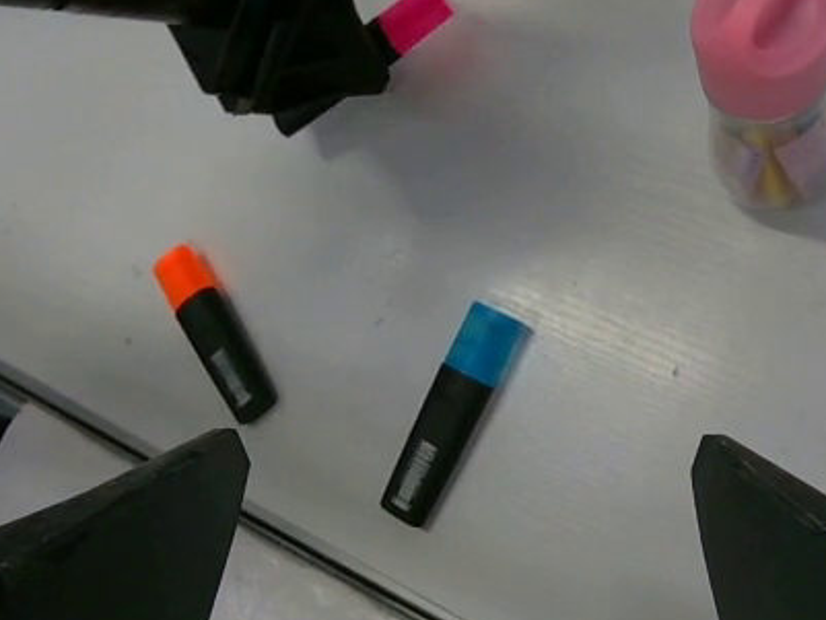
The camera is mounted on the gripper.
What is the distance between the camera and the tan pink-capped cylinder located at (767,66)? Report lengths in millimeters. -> Its depth is about 223 mm.
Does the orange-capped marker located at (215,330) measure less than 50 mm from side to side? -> Yep
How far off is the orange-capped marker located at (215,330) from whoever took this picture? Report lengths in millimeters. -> 416 mm or so.
